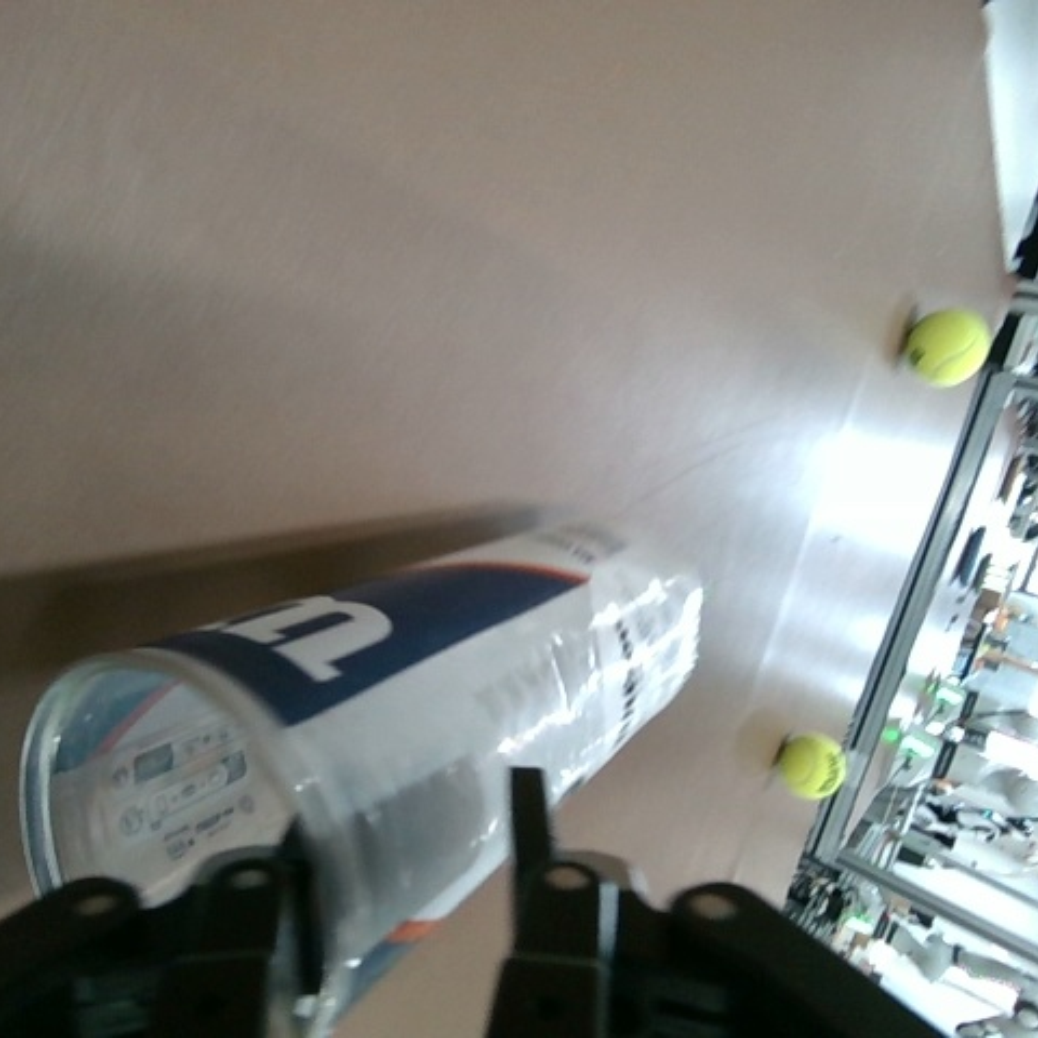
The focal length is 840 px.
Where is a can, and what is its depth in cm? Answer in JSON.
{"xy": [368, 714], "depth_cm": 15.0}
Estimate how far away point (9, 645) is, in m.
0.16
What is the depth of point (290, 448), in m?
0.21
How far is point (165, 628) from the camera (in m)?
0.19
